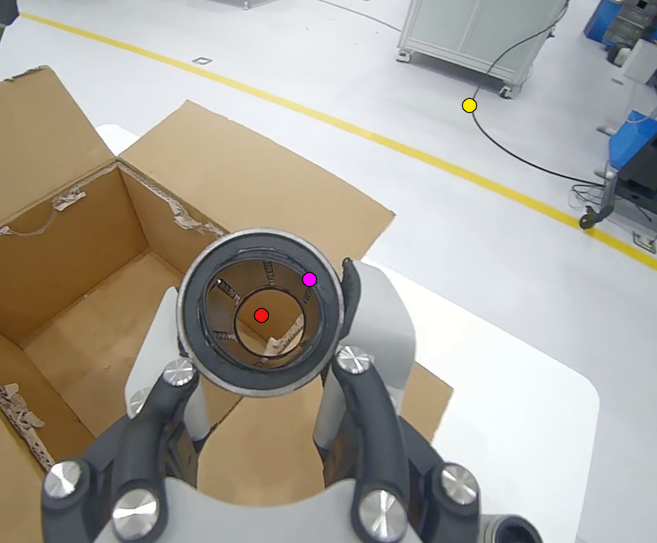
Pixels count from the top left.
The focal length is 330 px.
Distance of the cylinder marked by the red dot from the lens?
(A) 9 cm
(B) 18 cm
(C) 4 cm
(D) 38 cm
D
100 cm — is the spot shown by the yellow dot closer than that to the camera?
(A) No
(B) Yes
A
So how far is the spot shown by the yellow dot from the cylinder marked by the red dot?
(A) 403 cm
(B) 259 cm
B
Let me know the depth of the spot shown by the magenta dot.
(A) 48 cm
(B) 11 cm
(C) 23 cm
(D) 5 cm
B
